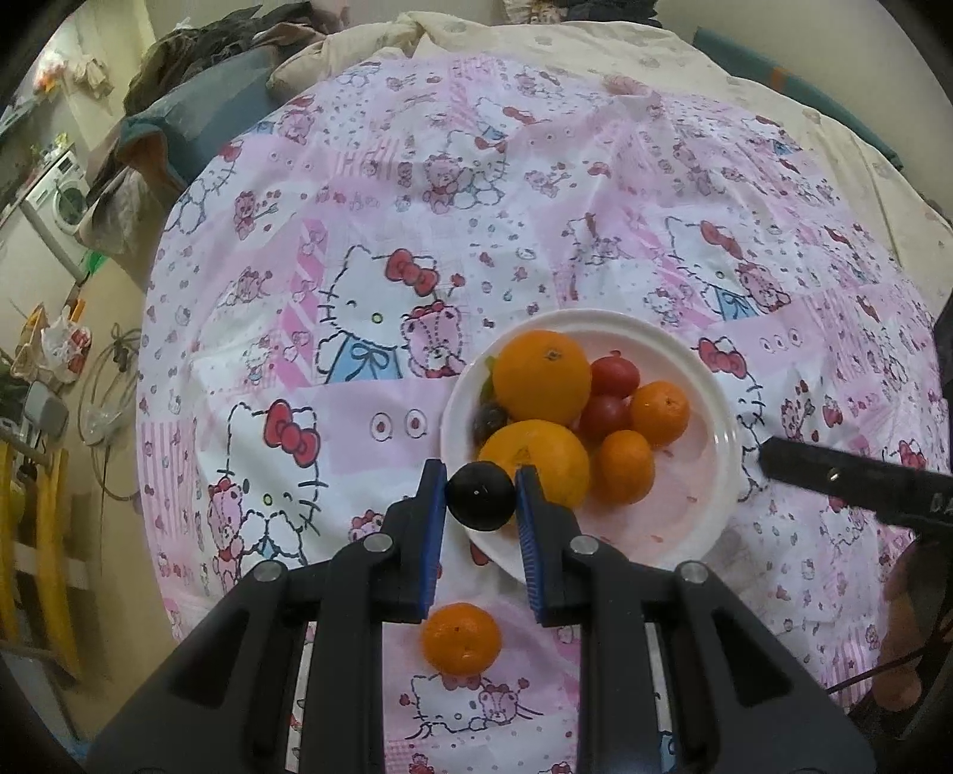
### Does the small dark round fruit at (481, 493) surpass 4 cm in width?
no

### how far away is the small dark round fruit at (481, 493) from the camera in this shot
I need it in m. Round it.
0.11 m

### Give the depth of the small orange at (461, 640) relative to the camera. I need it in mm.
148 mm

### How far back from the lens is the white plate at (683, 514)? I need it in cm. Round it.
20 cm

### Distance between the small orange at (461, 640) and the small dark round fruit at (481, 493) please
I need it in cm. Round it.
10 cm

